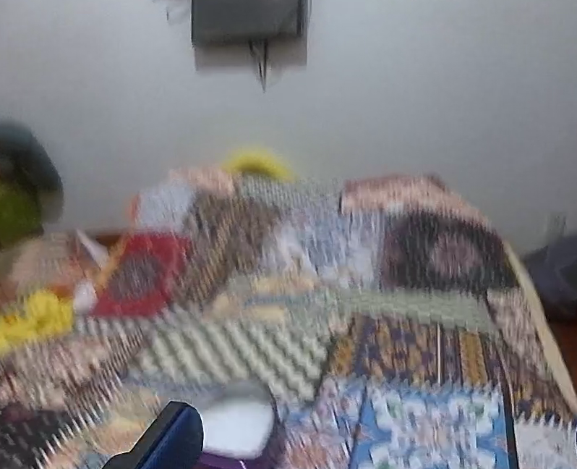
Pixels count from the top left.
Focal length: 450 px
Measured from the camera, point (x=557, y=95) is 1.42 m away.
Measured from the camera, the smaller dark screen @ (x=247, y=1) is 1.41 m away.
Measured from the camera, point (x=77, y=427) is 0.36 m away.
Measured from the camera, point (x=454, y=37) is 1.42 m away.
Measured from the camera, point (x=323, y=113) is 1.59 m away.
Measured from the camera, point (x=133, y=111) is 1.67 m away.
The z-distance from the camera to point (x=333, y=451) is 0.33 m.
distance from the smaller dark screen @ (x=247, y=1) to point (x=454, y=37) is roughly 0.74 m
